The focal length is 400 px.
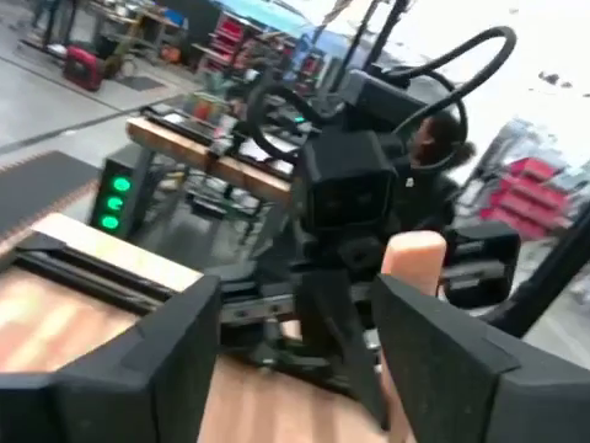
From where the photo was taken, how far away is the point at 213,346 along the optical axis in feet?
0.300

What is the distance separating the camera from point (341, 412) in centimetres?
62.5

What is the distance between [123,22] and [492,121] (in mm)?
4867

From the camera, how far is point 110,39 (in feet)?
16.357

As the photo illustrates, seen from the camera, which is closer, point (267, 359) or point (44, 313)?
point (44, 313)

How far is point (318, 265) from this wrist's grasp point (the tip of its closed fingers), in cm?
12.3

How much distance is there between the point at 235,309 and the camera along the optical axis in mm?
247

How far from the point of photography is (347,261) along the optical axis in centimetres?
23.6

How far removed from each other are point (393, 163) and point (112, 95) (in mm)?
5494

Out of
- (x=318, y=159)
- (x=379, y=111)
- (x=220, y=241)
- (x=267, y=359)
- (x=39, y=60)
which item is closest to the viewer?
(x=318, y=159)

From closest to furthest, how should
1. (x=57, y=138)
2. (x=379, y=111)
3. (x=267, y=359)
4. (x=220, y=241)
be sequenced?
1. (x=379, y=111)
2. (x=267, y=359)
3. (x=220, y=241)
4. (x=57, y=138)

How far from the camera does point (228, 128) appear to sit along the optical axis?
1829 millimetres

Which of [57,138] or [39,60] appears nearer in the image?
[57,138]

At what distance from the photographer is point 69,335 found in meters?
0.514

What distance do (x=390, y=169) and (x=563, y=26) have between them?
5.719m

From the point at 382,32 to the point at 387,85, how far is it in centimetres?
143.6

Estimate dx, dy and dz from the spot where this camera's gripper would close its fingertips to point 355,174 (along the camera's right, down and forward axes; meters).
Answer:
(0.031, -0.046, 0.112)

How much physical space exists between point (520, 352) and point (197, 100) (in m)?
2.008

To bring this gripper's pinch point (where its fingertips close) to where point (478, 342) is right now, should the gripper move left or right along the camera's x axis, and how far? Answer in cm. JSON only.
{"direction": "right", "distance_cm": 3.0}

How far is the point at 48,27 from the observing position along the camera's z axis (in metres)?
4.873

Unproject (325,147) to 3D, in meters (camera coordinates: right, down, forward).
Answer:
(0.017, -0.043, 0.233)

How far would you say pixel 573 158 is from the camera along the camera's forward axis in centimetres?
512.9

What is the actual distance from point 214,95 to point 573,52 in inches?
183.17

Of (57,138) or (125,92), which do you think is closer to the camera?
(57,138)

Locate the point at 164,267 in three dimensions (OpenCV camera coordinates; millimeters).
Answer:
(-247, 87, 734)

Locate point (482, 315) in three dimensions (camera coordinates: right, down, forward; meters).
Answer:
(0.286, 0.144, 0.627)

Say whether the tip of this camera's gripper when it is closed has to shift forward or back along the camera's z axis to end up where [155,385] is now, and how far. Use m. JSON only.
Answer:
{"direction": "back", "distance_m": 0.055}
